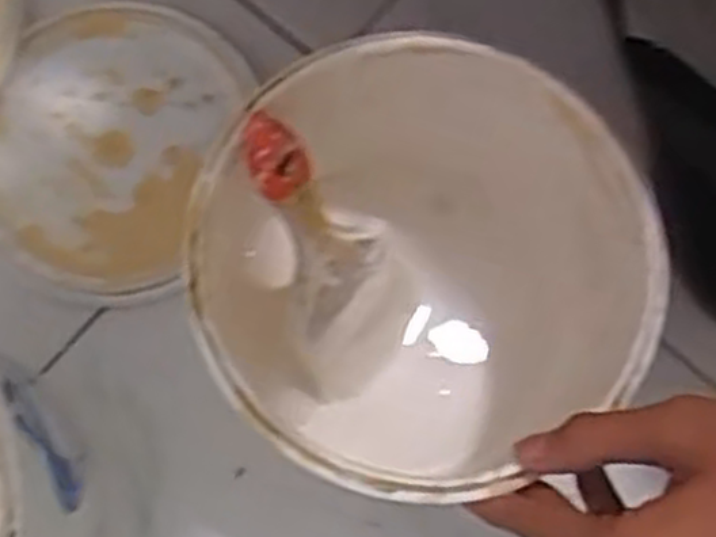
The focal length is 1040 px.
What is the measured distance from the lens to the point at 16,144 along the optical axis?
1.876 feet

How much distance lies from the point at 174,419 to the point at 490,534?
176 mm

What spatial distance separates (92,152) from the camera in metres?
0.580

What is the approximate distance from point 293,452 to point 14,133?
29.1 centimetres

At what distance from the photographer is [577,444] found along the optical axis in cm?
36.4

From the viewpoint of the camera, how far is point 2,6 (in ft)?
1.912

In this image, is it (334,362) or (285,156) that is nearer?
(285,156)

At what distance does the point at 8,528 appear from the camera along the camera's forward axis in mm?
371

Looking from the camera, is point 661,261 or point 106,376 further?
point 106,376

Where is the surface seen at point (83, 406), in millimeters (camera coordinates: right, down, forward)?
(-147, 74, 554)

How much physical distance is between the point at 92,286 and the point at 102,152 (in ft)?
0.255

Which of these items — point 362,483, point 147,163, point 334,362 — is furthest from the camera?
point 147,163

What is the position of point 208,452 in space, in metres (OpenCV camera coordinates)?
(-0.081, 0.098, 0.560)

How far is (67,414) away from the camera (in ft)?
1.806

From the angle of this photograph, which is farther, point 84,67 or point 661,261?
point 84,67

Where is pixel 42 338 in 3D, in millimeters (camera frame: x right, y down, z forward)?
(-171, 38, 556)

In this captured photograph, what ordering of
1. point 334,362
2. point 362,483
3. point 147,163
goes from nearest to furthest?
point 362,483 → point 334,362 → point 147,163

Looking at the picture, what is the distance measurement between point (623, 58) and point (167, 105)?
26.5cm

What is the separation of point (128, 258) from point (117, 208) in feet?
0.097

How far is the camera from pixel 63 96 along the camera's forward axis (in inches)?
22.99

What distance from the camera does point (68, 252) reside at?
56.8 centimetres

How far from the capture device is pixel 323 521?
0.558 m

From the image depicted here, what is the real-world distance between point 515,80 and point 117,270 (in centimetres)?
25.9
